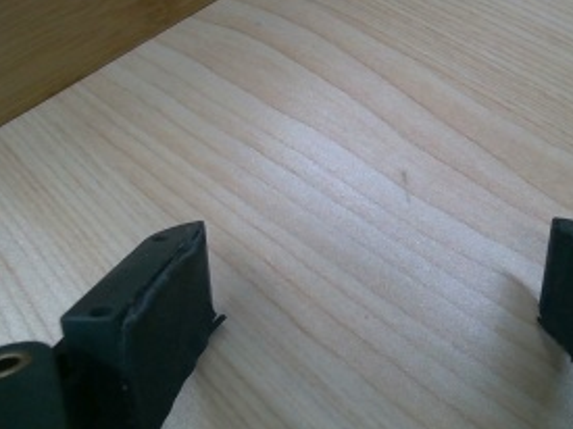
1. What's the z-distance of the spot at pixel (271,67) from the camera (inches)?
5.6 inches
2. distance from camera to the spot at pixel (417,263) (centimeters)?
10.6 centimeters
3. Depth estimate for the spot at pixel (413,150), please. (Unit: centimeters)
12.2 centimeters
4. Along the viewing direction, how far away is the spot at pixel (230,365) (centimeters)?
9.9 centimeters
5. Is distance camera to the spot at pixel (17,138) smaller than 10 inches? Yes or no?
Yes
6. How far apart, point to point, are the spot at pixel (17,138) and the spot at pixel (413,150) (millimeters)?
111 millimeters
